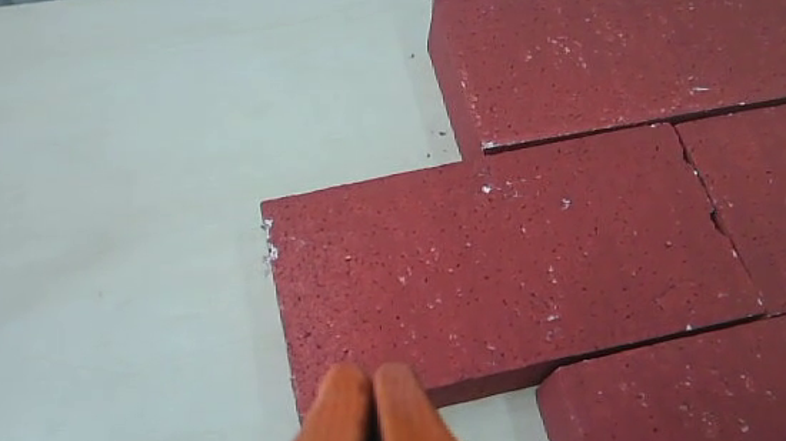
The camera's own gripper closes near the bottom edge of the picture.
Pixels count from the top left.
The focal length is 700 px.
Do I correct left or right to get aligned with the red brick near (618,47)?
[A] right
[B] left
A
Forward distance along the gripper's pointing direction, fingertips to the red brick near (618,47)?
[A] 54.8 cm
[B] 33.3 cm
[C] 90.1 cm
B
